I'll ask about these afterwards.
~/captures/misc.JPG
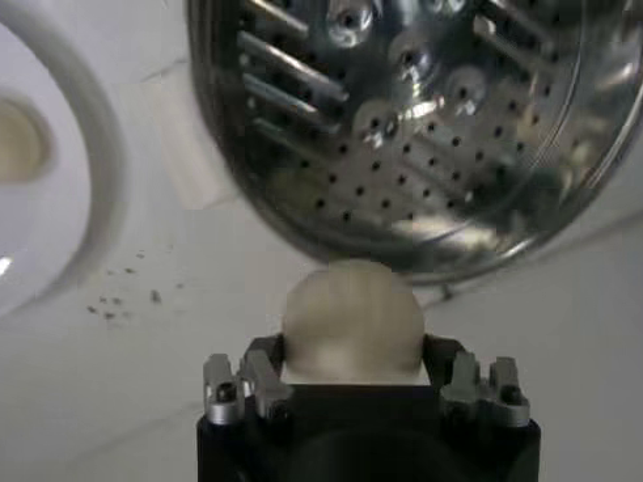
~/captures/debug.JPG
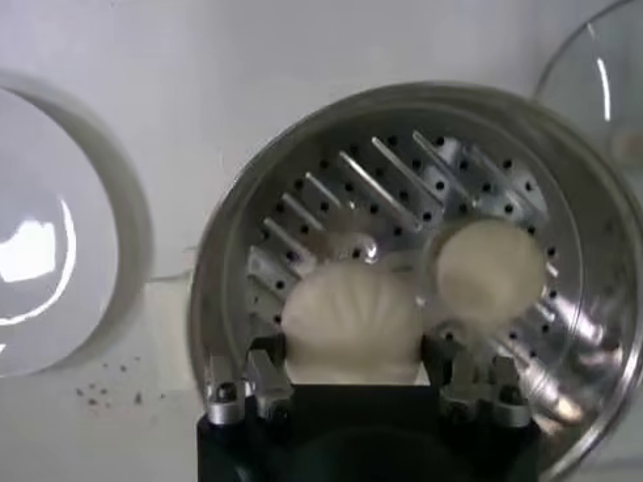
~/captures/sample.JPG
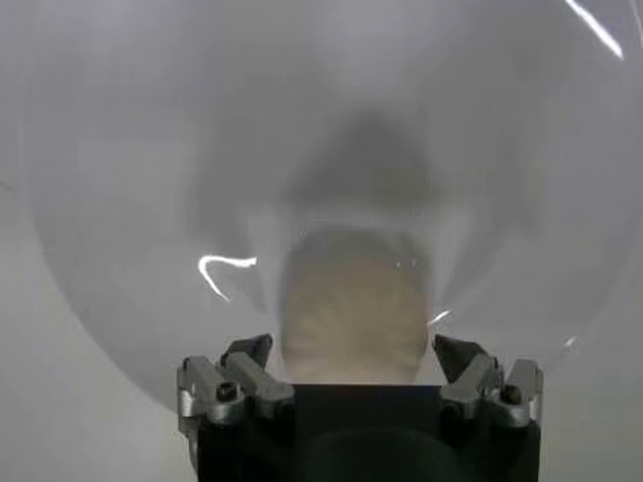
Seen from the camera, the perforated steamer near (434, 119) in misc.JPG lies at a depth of 0.328 m.
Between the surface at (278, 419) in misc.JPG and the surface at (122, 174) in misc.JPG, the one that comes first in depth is the surface at (278, 419) in misc.JPG.
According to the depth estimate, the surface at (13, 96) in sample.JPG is 0.230 m from the camera.
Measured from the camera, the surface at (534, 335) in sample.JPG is 0.253 m away.
